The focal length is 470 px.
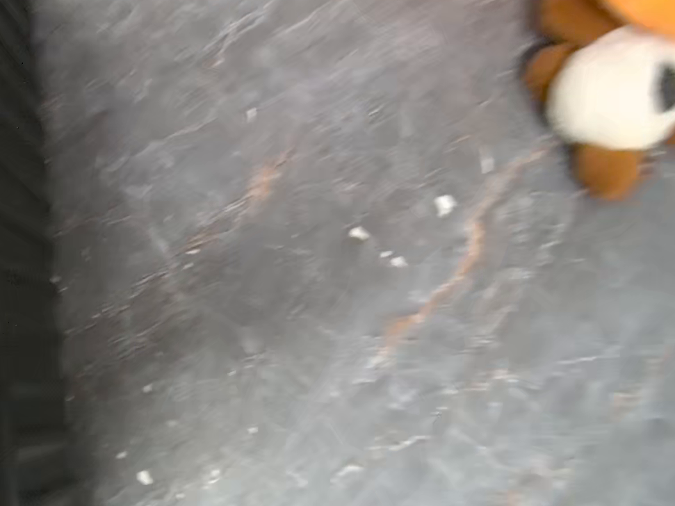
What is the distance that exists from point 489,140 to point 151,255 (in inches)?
7.45

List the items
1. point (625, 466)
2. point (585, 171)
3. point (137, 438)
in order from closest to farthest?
1. point (137, 438)
2. point (625, 466)
3. point (585, 171)

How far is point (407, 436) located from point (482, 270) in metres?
0.087

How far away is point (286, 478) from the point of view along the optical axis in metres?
0.210

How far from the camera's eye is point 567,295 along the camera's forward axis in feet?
0.818

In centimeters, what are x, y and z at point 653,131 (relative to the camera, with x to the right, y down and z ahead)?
(14.9, -5.3, 24.7)

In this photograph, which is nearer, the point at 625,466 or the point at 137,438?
the point at 137,438

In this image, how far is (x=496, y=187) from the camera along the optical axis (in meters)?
0.261

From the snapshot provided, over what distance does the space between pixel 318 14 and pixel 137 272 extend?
0.560 feet

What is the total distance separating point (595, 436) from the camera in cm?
23.2

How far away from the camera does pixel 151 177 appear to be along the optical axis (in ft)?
0.797

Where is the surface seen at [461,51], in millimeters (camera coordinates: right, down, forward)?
(68, -105, 281)

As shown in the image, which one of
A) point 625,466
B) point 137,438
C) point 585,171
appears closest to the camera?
point 137,438

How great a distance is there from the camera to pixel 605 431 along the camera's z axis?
0.233 metres

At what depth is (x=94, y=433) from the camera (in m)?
0.206

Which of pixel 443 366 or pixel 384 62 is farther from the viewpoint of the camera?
pixel 384 62

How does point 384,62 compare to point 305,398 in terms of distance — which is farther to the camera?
point 384,62

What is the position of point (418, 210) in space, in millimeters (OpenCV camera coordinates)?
(40, -20, 253)

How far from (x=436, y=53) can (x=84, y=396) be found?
0.254 m

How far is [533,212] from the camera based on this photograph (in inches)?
10.21

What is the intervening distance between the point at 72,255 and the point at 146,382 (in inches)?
2.89

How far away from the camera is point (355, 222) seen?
0.247m

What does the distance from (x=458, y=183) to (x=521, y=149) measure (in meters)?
0.040
